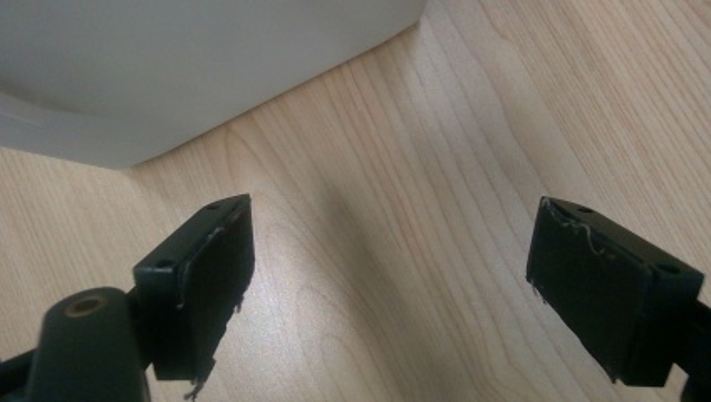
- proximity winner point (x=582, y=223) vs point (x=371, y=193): Point (x=582, y=223)
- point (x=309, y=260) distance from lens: 15.6 cm
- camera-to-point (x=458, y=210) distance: 15.7 cm
